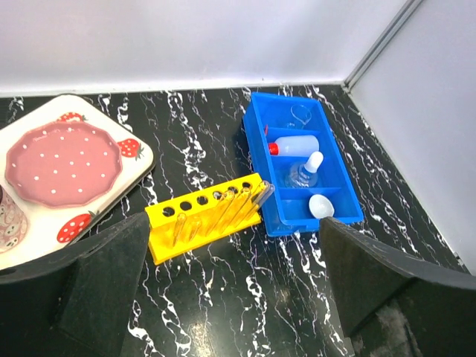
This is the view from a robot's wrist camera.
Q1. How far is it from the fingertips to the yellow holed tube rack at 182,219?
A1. Around 32.5 centimeters, I'd say.

